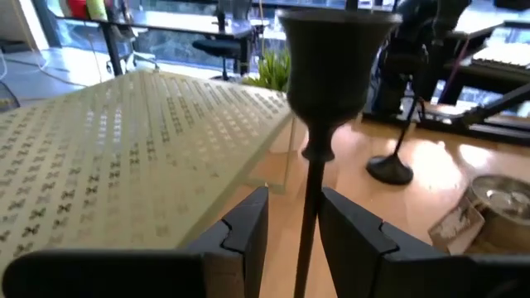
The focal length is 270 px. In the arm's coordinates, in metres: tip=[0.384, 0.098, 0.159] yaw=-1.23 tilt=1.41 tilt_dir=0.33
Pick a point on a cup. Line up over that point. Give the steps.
Cup: pixel (335, 51)
Spot straight below the gripper: (292, 198)
Offset right in the picture ≈ 0.005 m
Offset up in the picture ≈ -0.009 m (measured parallel to the ground, though from here the point appears above the landing spot)
Picture right, in the arm's axes = (cos(yaw), sin(yaw)) = (cos(-1.23), sin(-1.23)) = (0.334, -0.942)
Picture up, in the arm's axes = (-sin(yaw), cos(yaw)) = (0.942, 0.334)
Move = offset right × picture right + offset up × picture up = 0.005 × (0.334, -0.942) + (-0.009) × (0.942, 0.334) = (-0.007, -0.008) m
New position = tip + move = (0.384, 0.098) + (-0.007, -0.008) = (0.377, 0.090) m
Distance to move = √((-0.007)² + (-0.008)²) = 0.011 m
Already lined up (within 0.02 m)? 0.011 < 0.02, so yes
